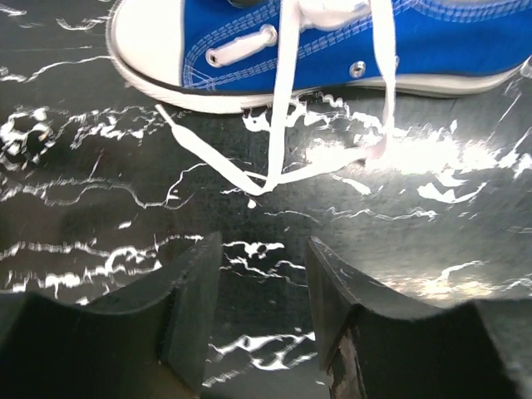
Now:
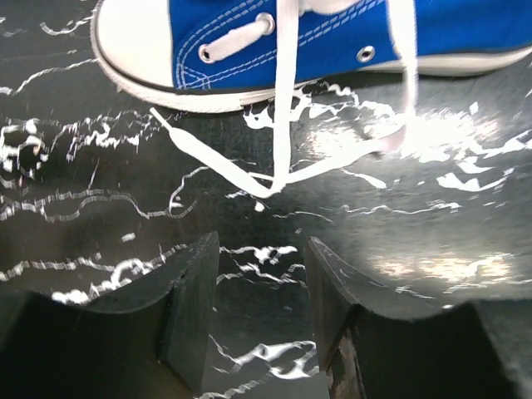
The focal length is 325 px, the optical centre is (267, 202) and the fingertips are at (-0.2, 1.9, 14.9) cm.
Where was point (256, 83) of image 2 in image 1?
[257, 88]
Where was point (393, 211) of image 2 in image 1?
[376, 216]
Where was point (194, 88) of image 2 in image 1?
[200, 89]
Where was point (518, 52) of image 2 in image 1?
[494, 78]
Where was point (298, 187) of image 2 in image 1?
[289, 188]
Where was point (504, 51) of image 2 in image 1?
[482, 76]
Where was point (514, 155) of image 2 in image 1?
[488, 171]
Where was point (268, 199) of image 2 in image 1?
[261, 197]
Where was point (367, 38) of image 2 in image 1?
[359, 54]
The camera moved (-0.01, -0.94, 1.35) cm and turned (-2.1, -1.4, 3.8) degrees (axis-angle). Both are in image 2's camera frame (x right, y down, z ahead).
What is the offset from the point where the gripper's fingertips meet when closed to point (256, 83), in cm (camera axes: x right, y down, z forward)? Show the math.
Match in image 1: (257, 88)
Lens distortion: small
With the camera's turn undone = (257, 88) rotated by (2.1, 1.4, -3.8) degrees = (257, 75)
Disparity in y = 75 - 83 = -8 px, too small to triangulate
Depth ≈ 17.7 cm
Right of the camera = (x - centre x) * depth / focal length = (256 - 267) * 17.7 / 325 = -0.6 cm
Down from the camera = (y - centre y) * depth / focal length = (83 - 202) * 17.7 / 325 = -6.5 cm
From the fingertips = (right, down, depth) - fingertips = (-0.6, -6.5, 17.7) - (-0.2, 1.9, 14.9) = (-0.4, -8.4, 2.8) cm
Would the fingertips close on that exact spot? no
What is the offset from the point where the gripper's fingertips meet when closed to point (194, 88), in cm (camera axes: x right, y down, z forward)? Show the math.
Match in image 1: (200, 89)
Lens distortion: small
With the camera's turn undone = (200, 89) rotated by (2.1, 1.4, -3.8) degrees = (200, 81)
Disparity in y = 81 - 88 = -7 px, too small to triangulate
Depth ≈ 18.1 cm
Right of the camera = (x - centre x) * depth / focal length = (194 - 267) * 18.1 / 325 = -4.1 cm
Down from the camera = (y - centre y) * depth / focal length = (88 - 202) * 18.1 / 325 = -6.3 cm
From the fingertips = (right, down, depth) - fingertips = (-4.1, -6.3, 18.1) - (-0.2, 1.9, 14.9) = (-3.9, -8.2, 3.2) cm
Would the fingertips close on that exact spot? no
